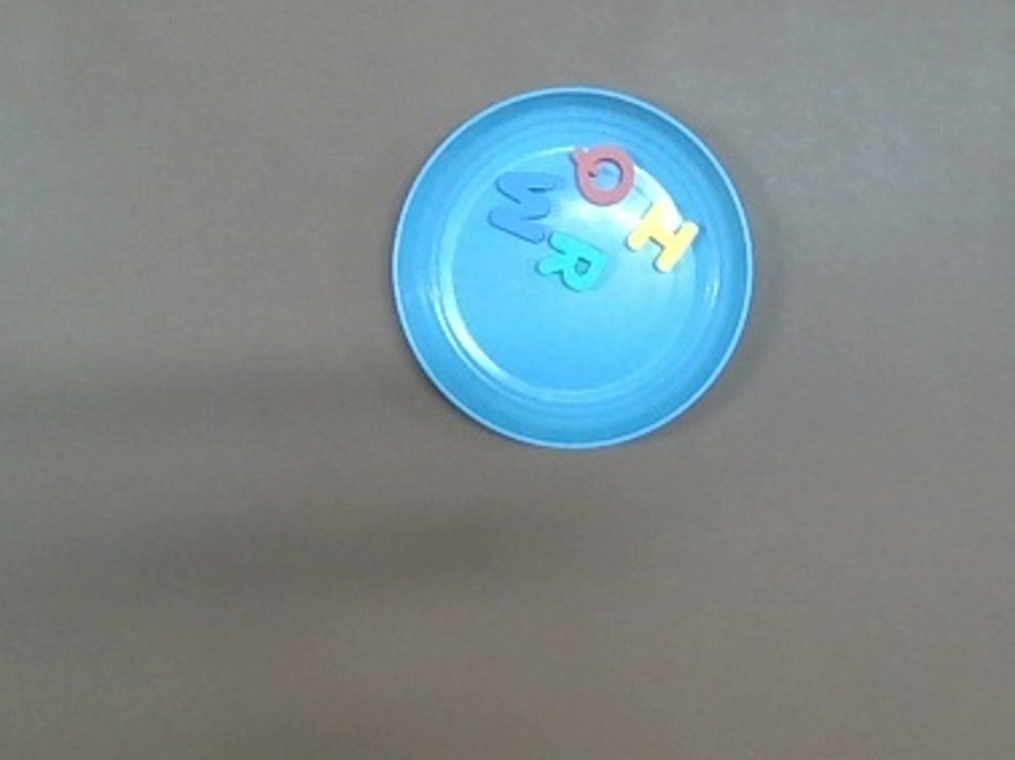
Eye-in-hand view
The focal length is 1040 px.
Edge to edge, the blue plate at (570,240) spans 19.9 cm.
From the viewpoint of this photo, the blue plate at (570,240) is 58.7 cm away.
